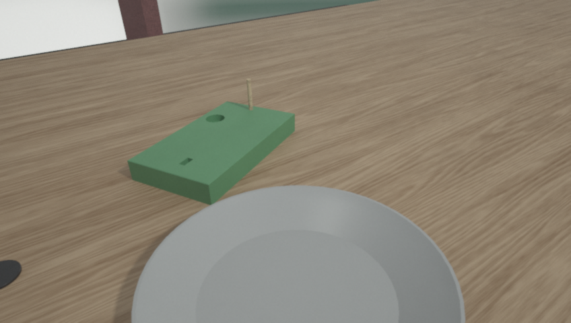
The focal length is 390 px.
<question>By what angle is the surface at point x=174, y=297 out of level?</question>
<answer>31 degrees</answer>
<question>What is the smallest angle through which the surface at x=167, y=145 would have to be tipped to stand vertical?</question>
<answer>90 degrees</answer>
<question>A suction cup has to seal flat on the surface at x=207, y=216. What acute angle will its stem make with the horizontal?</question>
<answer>55 degrees</answer>
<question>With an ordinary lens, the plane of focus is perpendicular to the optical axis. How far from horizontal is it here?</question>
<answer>59 degrees</answer>
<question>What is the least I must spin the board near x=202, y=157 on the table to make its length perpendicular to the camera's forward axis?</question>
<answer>62 degrees</answer>
